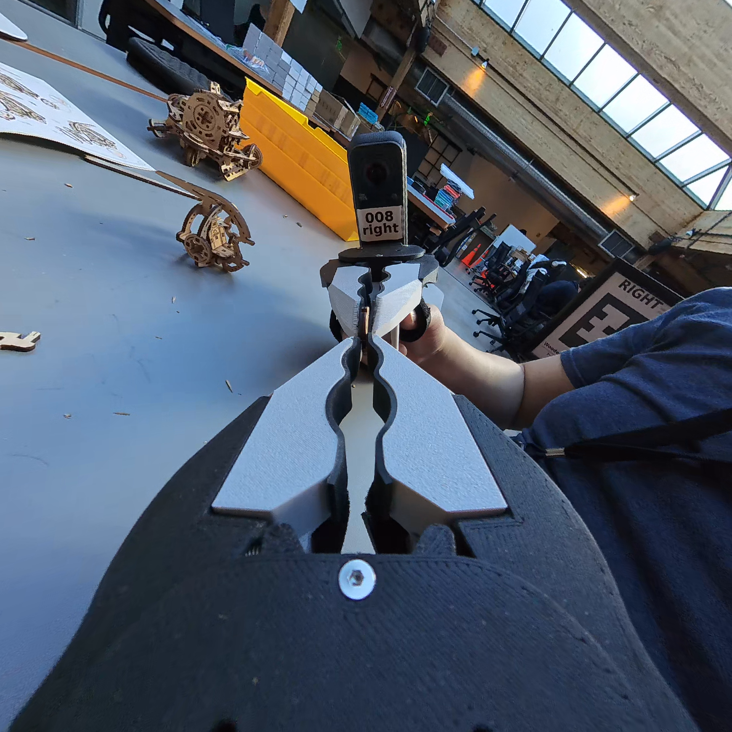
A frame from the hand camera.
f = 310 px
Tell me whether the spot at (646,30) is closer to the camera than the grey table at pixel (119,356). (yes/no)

no

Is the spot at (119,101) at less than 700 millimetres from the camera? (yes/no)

yes

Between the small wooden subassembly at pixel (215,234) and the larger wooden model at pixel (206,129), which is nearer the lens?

the small wooden subassembly

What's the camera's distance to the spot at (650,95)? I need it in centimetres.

468.9 centimetres

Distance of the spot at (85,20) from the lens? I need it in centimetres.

303.3 centimetres

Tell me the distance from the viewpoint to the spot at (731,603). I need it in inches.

6.5 inches

